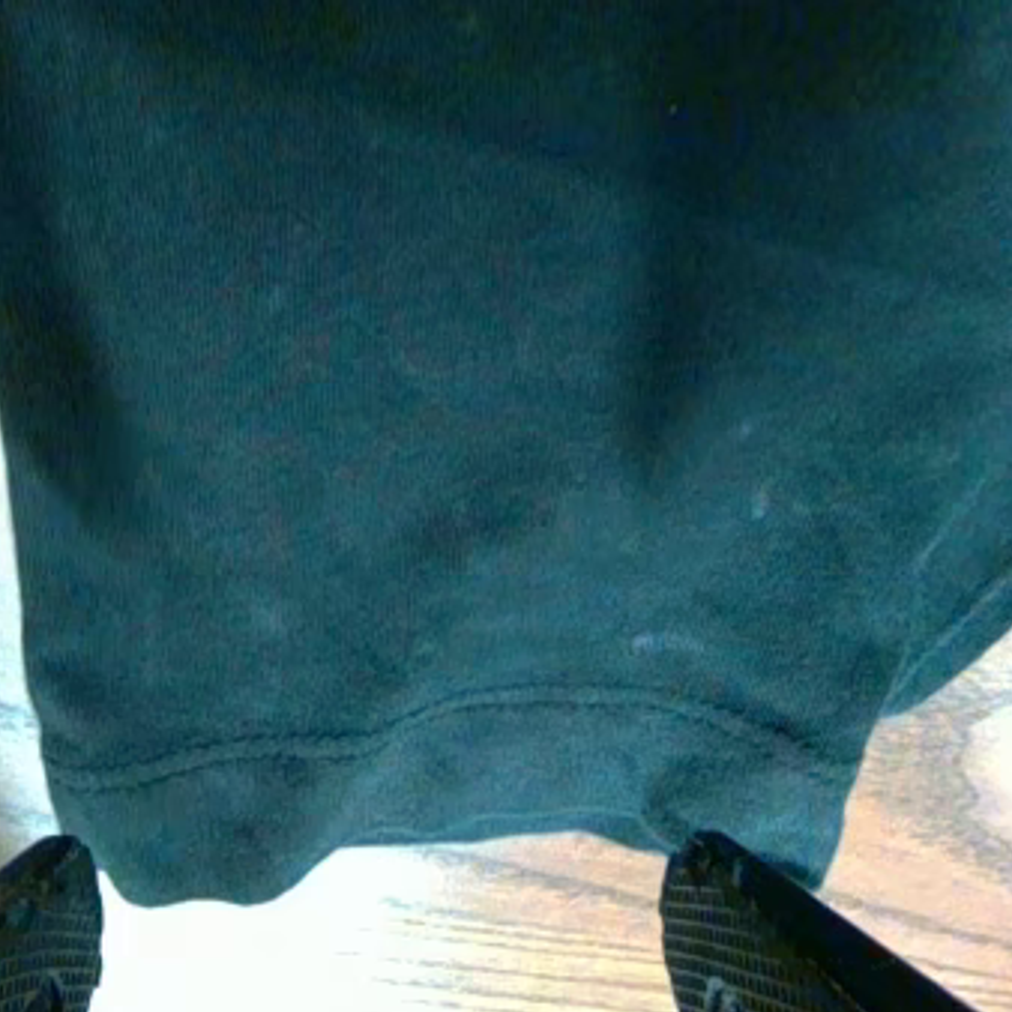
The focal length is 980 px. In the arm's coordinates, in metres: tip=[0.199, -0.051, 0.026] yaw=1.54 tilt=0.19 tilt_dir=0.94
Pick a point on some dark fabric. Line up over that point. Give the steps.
Dark fabric: at (606, 348)
Where the gripper would land: (332, 642)
Gap right in the image ≈ 0.033 m
Gap up in the image ≈ 0.038 m
Image right, in the arm's axes = (cos(yaw), sin(yaw)) = (cos(1.54), sin(1.54)) = (0.031, 1.000)
Image up, in the arm's axes = (-sin(yaw), cos(yaw)) = (-1.000, 0.031)
Move = gap right · image right + gap up · image up = 0.033 · (0.031, 1.000) + 0.038 · (-1.000, 0.031) = (-0.037, 0.034) m
Target = tip + move = (0.199, -0.051) + (-0.037, 0.034) = (0.162, -0.017) m
Distance to move = √((-0.037)² + 0.034²) = 0.050 m
Already lined up (within 0.02 m)? 0.050 ≥ 0.02, so no
